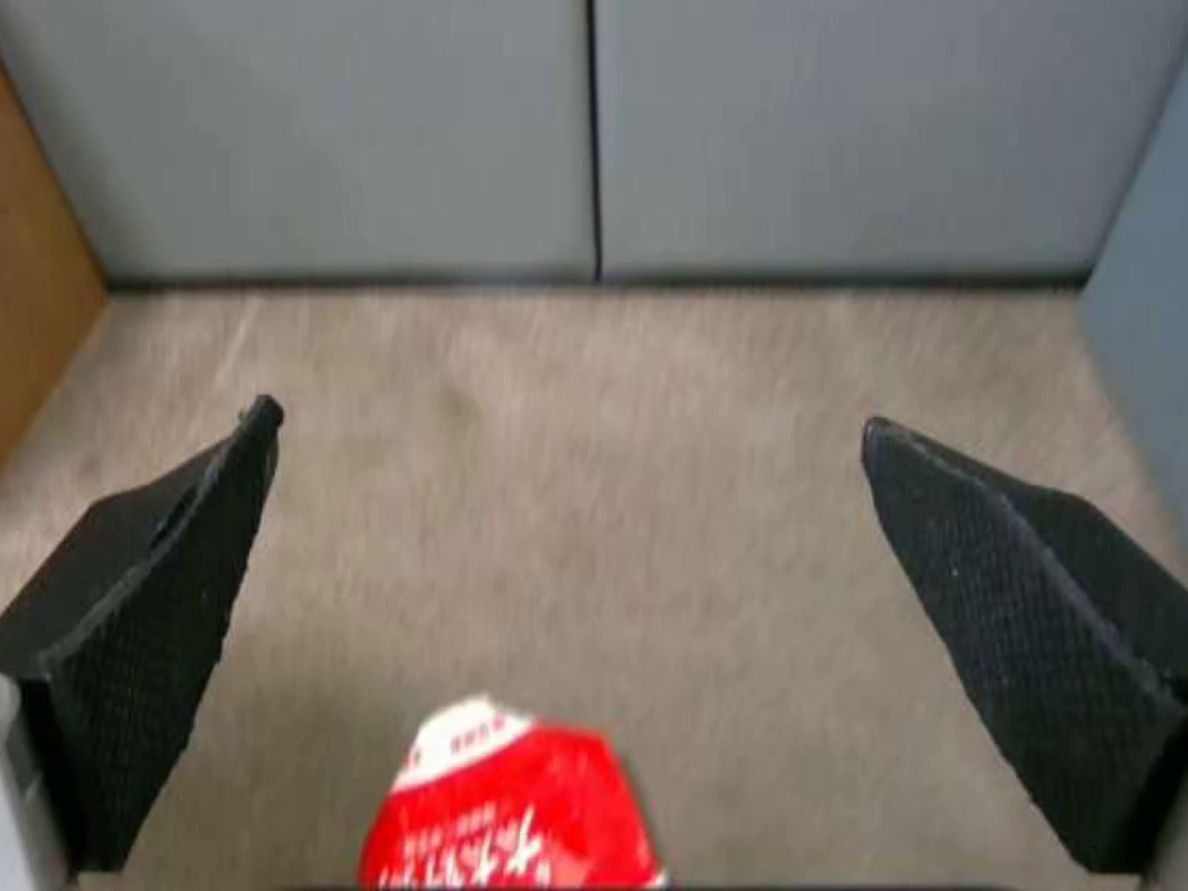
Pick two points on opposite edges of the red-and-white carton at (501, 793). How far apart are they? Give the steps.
Actual span: about 13.5 cm
Edges: (386, 793), (634, 793)
Span in pixels = 634 - 386 = 248 px
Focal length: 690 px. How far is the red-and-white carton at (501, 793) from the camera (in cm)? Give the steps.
Distance from the camera = focal length * actual span / span in pixels = 690 * 13.5 / 248 = 37.6 cm
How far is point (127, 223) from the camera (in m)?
0.724
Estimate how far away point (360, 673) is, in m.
0.464
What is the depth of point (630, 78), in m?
0.553
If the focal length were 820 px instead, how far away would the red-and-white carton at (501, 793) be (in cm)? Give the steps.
Distance from the camera = focal length * actual span / span in pixels = 820 * 13.5 / 248 = 44.6 cm
